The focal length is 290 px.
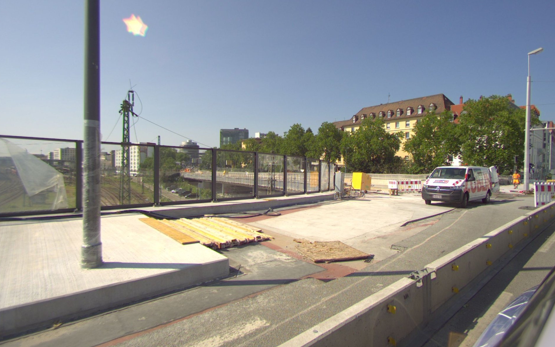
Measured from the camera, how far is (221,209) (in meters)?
9.65

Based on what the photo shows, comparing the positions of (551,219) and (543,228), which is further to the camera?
(551,219)

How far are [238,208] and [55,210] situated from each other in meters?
74.7

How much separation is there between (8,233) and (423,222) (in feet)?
33.8

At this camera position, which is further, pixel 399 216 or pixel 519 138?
pixel 519 138

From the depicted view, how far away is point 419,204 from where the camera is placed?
14.4 meters

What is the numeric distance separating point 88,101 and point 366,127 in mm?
78905

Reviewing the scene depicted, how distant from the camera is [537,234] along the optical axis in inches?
272

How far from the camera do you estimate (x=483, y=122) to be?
195ft

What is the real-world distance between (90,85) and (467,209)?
1458 cm

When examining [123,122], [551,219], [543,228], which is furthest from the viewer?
[123,122]

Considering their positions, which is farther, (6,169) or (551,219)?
(551,219)

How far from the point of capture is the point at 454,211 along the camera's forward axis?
488 inches

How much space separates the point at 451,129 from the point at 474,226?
59.3m

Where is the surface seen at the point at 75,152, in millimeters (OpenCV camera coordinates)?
(-5193, -518, 7431)

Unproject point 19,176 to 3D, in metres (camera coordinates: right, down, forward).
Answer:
(-6.08, 0.07, 6.79)

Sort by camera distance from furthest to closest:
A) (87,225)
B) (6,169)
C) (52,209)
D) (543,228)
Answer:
1. (52,209)
2. (543,228)
3. (6,169)
4. (87,225)

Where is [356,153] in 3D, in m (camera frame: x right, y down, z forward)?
(20.77, -5.11, 77.17)

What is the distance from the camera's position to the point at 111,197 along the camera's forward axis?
8160 millimetres

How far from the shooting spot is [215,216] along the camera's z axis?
8590 mm

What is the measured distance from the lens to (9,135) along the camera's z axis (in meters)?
6.65

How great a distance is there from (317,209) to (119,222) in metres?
6.76

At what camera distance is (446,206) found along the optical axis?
13971 millimetres
